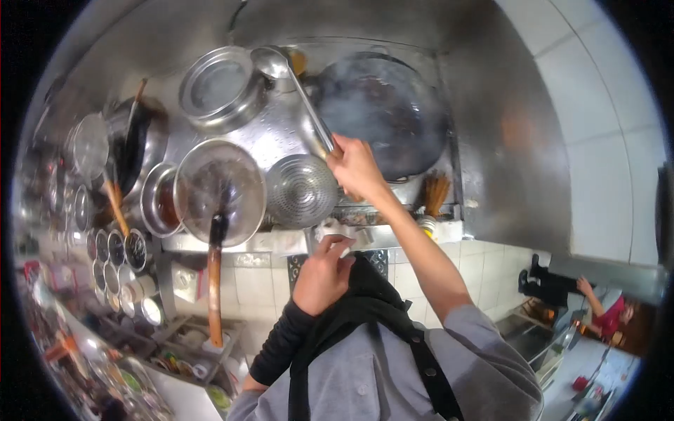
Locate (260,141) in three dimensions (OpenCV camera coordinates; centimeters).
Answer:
(-31.5, -28.4, 75.0)

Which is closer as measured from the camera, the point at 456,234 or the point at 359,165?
the point at 359,165

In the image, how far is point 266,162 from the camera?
2.500 feet

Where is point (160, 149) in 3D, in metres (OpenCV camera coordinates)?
(-0.801, -0.292, 0.659)

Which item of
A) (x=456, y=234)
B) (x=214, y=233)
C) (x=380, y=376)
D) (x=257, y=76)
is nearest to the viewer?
(x=380, y=376)

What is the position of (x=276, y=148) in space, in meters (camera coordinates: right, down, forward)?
(-0.253, -0.256, 0.762)

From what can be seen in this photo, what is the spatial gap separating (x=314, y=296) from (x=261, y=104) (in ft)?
2.292

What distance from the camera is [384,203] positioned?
1.147 feet

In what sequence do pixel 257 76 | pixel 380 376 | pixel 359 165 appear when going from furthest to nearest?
pixel 257 76, pixel 359 165, pixel 380 376

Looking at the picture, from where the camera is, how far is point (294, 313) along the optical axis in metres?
0.328

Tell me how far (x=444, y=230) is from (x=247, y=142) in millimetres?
829

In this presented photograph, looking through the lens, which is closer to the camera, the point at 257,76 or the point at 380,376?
the point at 380,376

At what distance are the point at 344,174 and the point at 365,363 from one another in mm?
286

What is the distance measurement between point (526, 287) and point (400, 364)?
262.4cm

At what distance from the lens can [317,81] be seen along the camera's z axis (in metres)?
0.622

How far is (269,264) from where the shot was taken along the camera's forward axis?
4.953 feet

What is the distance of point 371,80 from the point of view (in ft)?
2.165

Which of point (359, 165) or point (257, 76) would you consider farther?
point (257, 76)

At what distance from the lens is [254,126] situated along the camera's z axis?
29.26 inches

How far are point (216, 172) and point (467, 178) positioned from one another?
35.68 inches

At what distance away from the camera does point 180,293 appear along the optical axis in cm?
110.7

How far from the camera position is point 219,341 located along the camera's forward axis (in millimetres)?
528

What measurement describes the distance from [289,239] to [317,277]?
0.395 metres
